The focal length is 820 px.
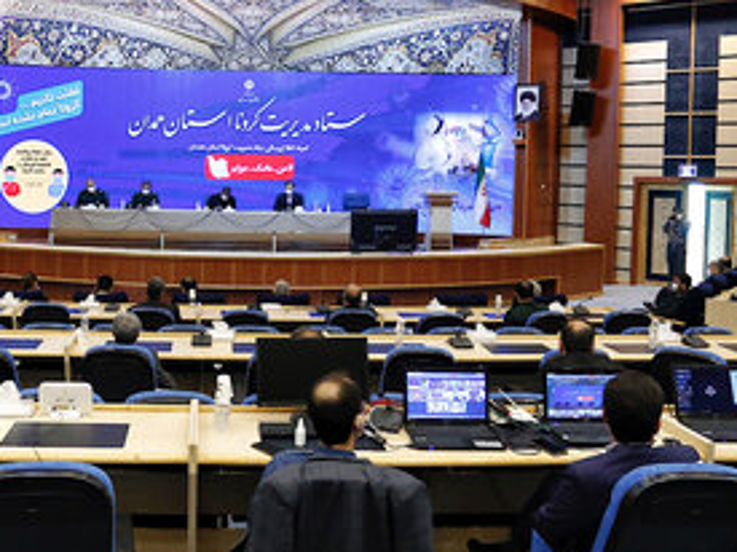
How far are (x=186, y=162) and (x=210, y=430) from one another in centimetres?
1012

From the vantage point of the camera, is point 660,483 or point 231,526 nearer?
point 660,483

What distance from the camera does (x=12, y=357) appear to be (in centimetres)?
442

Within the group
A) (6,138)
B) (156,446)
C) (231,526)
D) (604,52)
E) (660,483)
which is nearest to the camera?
(660,483)

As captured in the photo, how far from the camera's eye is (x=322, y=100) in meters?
13.3

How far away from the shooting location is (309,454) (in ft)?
8.18

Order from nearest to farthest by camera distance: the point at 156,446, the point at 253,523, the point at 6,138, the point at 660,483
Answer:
the point at 253,523
the point at 660,483
the point at 156,446
the point at 6,138

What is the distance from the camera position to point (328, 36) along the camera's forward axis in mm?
12881

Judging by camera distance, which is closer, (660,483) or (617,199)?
(660,483)

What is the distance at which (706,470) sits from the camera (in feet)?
9.05

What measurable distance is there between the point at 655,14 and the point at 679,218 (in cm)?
350

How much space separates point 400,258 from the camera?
11.0 meters

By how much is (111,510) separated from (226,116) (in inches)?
439

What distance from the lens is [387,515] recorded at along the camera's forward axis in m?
2.28

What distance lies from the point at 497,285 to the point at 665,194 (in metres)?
4.62

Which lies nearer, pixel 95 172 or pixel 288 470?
pixel 288 470

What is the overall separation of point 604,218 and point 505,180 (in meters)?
1.92

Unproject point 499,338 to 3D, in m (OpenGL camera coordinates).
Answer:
(0.89, -0.43, -6.16)

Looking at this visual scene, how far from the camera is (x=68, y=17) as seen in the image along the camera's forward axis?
1198cm

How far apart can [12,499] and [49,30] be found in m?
11.4

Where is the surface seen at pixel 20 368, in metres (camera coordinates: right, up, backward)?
(-2.33, -0.62, -5.23)

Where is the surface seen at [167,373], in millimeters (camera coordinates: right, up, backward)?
(-1278, -614, -5088)

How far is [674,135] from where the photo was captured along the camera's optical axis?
14709 mm
